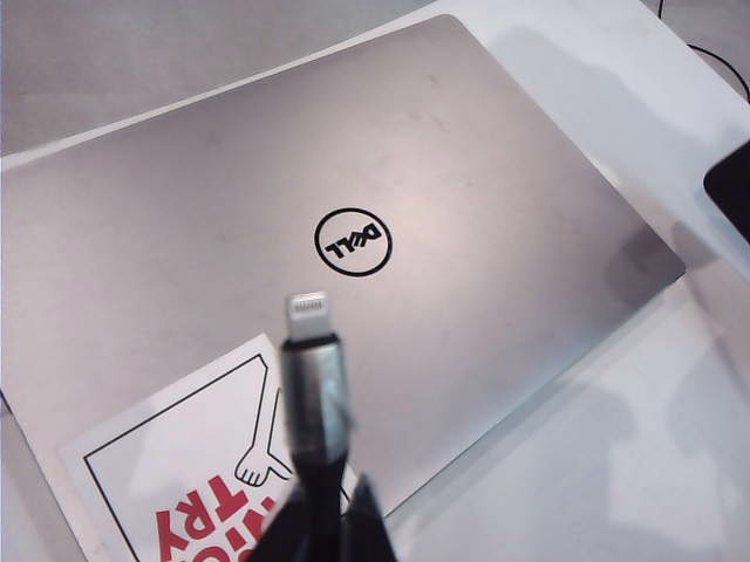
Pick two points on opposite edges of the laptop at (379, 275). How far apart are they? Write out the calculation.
Real size ≈ 32.6 cm
Opposite edges: (12, 406), (615, 192)
Size in pixels = √((615 - 12)² + (406 - 192)²) = 640 px
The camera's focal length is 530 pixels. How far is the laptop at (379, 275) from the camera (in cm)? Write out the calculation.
Distance from the camera = focal length × real size / size in pixels = 530 × 32.6 / 640 = 27.0 cm
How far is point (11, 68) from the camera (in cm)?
109.2
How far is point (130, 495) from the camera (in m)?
0.205
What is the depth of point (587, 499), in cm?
25.9
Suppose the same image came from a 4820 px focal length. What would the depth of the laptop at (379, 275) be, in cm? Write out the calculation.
Distance from the camera = focal length × real size / size in pixels = 4820 × 32.6 / 640 = 245.5 cm
